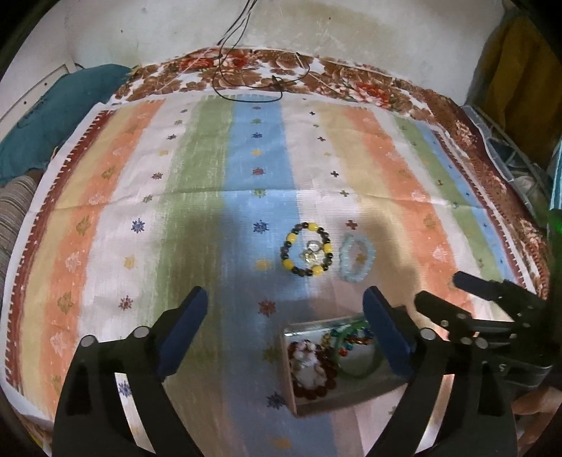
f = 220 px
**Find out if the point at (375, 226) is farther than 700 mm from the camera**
No

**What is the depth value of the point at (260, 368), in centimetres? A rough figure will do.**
21

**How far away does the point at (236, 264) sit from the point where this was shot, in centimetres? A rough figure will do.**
27

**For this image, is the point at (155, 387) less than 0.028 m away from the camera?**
No

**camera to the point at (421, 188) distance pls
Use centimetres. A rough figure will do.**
42

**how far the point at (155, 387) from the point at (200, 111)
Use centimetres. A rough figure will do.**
56

